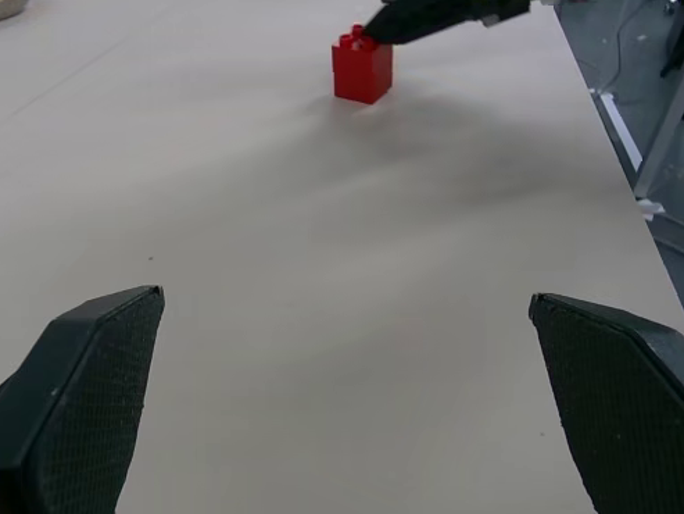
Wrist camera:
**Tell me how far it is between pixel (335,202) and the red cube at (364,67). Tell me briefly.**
Straight line: 13.3 cm.

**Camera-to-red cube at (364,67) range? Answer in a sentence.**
The red cube at (364,67) sits about 38.4 cm away.

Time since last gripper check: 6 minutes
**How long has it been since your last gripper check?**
6 minutes

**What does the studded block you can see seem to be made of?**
It seems to be made of plastic.

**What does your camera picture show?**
It shows a red toy brick near the far side of a pale tabletop, with a dark object touching it and my two dark gripper fingers in the foreground.

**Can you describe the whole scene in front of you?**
I'm looking across a broad, pale, mostly empty table with my open gripper fingers at the lower left and right. Near the top, a red studded block sits by the tip of a dark object reaching in from above. Past the table's right edge I can see a grey floor with a cable and some other items.

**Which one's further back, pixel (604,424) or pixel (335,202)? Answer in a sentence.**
Pixel (335,202) is further away.

